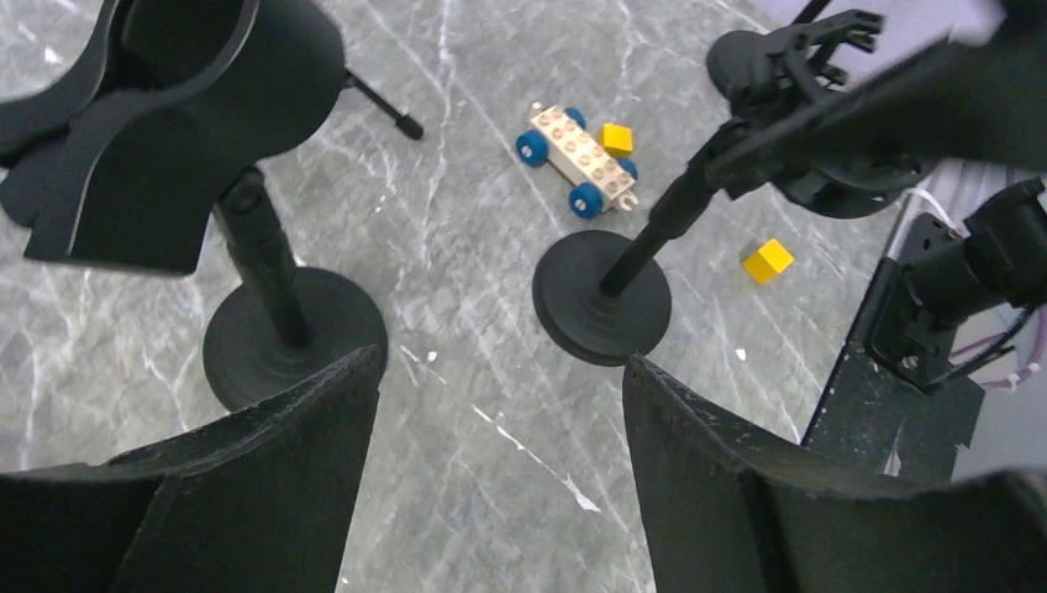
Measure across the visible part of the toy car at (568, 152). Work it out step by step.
Physical span ≈ 11.8 cm
Endpoints: (529, 113), (626, 211)
Span in the image = √((626 − 529)² + (211 − 113)²) = 138 px
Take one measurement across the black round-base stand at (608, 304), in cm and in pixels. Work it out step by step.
Physical span ≈ 10.8 cm
Endpoints: (546, 252), (655, 345)
Span in the image = √((655 − 546)² + (345 − 252)²) = 143 px
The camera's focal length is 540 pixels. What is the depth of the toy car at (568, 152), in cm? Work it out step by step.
Distance = focal length × physical span ÷ span in the image = 540 × 11.8 ÷ 138 = 46.2 cm
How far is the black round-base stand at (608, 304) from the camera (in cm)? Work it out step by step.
Distance = focal length × physical span ÷ span in the image = 540 × 10.8 ÷ 143 = 40.8 cm
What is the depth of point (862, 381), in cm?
44.3
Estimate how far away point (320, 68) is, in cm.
15.0
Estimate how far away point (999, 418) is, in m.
0.458
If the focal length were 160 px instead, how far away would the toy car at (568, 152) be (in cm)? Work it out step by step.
Distance = focal length × physical span ÷ span in the image = 160 × 11.8 ÷ 138 = 13.7 cm
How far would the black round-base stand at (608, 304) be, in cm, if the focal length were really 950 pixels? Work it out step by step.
Distance = focal length × physical span ÷ span in the image = 950 × 10.8 ÷ 143 = 71.7 cm
